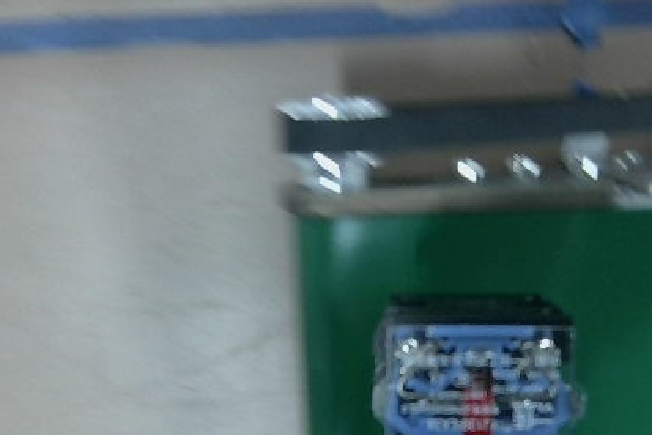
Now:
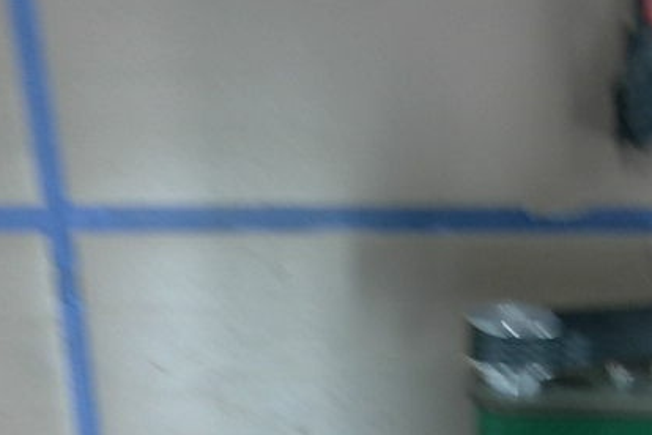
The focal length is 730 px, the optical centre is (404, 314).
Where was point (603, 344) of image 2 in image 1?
[441, 129]
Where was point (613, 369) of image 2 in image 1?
[461, 163]
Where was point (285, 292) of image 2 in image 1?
[92, 122]
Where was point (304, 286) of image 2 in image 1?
[114, 113]
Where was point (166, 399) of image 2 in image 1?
out of view
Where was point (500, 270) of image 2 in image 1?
[348, 81]
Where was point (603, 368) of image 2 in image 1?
[450, 162]
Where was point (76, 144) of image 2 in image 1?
out of view
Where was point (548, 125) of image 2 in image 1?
out of view
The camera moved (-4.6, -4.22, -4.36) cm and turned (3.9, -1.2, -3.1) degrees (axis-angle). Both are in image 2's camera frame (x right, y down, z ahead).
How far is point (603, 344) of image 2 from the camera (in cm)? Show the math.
In image 1: (441, 129)
Lens distortion: small
With the camera's turn undone = (441, 129) rotated by (-3.9, 1.2, 3.1) degrees = (464, 183)
Parallax in y = 183 - 344 = -161 px
Pixels from centre = 183 - 314 = -131 px
Depth = (focal length * move down - pixels from centre * move ahead) / parallax = (730 * (-4.22) - (-131) * (-4.36)) / (-161) = (-3080.6 - 571.16) / (-161) = -3651.76 / (-161) = 22.7 cm
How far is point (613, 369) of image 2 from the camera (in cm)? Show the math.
In image 1: (461, 163)
Lens distortion: small
With the camera's turn undone = (461, 163) rotated by (-3.9, 1.2, 3.1) degrees = (482, 218)
Parallax in y = 218 - 369 = -151 px
Pixels from centre = 218 - 314 = -96 px
Depth = (focal length * move down - pixels from centre * move ahead) / parallax = (730 * (-4.22) - (-96) * (-4.36)) / (-151) = (-3080.6 - 418.56) / (-151) = -3499.16 / (-151) = 23.2 cm
